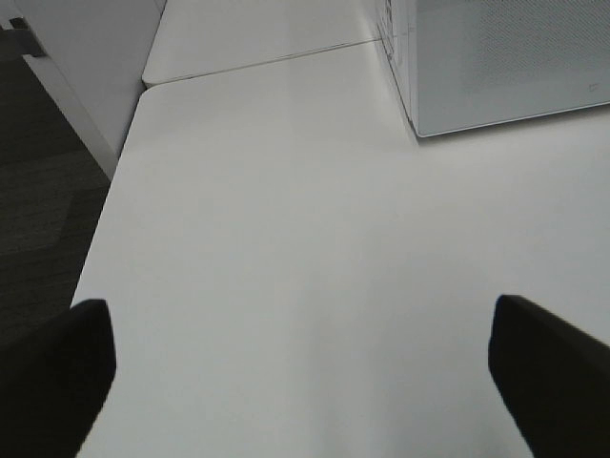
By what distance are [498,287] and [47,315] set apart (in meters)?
1.557

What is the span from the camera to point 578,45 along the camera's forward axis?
0.451 metres

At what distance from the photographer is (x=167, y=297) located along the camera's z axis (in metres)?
0.469

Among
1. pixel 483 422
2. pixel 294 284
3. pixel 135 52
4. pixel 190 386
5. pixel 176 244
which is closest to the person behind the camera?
pixel 483 422

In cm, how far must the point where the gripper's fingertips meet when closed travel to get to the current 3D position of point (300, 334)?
30.0

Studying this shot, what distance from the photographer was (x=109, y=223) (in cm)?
56.0

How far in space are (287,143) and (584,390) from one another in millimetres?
521

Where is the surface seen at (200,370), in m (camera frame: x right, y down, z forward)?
(-0.088, 0.140, 0.407)

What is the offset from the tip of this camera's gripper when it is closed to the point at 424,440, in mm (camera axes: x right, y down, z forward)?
(86, 132, 214)

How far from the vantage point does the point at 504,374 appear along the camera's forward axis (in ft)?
0.377

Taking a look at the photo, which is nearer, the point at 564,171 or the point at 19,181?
the point at 564,171

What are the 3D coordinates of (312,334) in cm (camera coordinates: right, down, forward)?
(0.8, 10.9, 40.8)

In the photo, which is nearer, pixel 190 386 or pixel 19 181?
pixel 190 386

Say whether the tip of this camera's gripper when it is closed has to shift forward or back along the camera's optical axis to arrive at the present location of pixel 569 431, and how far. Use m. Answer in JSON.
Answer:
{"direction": "back", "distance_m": 0.029}

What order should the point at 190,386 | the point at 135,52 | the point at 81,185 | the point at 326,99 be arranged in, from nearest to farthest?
the point at 190,386, the point at 326,99, the point at 135,52, the point at 81,185

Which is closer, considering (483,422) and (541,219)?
(483,422)

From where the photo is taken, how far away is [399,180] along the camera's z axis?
508 mm

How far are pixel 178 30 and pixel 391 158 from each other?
54.8 cm

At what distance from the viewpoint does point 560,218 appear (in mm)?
430

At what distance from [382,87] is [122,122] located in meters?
0.377

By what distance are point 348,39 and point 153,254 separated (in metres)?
0.439

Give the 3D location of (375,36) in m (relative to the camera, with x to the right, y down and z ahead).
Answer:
(0.108, -0.258, 0.712)

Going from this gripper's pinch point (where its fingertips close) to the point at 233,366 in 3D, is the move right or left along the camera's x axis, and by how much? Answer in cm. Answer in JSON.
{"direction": "left", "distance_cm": 6.0}

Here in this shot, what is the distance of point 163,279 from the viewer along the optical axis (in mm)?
485

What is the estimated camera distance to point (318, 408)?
364 mm

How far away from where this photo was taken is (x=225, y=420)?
37.4cm

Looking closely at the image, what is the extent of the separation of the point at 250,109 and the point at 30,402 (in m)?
0.597
